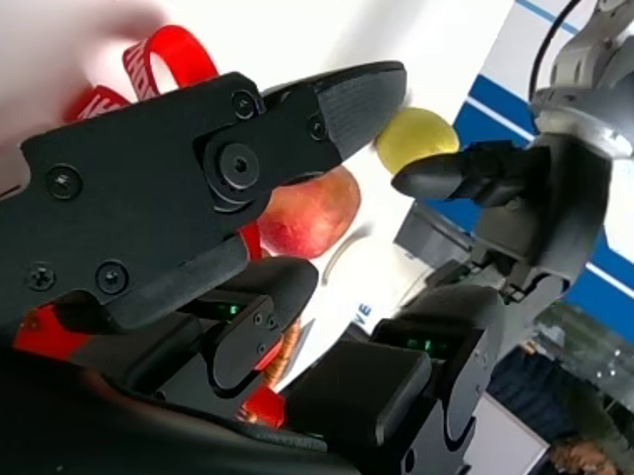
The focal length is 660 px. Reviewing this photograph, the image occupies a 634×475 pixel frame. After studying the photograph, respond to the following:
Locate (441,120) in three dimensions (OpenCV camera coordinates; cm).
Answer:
(9.2, -8.6, 48.7)

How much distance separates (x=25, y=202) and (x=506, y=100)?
1.20 metres

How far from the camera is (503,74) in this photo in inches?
46.16

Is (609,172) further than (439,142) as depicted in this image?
No

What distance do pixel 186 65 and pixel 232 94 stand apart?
16.4cm

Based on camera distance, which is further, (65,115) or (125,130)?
(65,115)

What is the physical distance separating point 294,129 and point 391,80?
25 millimetres

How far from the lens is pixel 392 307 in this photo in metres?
0.58

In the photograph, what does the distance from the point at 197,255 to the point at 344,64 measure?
34.8 centimetres

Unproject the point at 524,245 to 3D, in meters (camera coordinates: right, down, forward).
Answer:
(0.114, 0.005, 0.355)

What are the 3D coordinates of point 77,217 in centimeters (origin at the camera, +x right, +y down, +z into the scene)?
(-2.6, -0.2, 7.5)

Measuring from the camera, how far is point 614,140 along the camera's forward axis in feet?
1.13

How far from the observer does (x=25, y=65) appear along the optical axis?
8.68 inches

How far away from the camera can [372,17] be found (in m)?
0.41

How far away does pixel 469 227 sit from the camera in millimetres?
1283

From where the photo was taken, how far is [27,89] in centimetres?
22.6

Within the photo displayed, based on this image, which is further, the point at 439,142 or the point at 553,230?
the point at 439,142

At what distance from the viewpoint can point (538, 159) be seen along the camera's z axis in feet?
1.21

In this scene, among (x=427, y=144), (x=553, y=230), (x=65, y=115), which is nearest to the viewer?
(x=65, y=115)

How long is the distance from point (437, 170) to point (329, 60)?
0.10 m

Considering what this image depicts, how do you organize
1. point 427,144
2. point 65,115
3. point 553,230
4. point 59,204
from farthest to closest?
1. point 427,144
2. point 553,230
3. point 65,115
4. point 59,204

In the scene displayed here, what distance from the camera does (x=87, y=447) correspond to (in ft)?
0.20
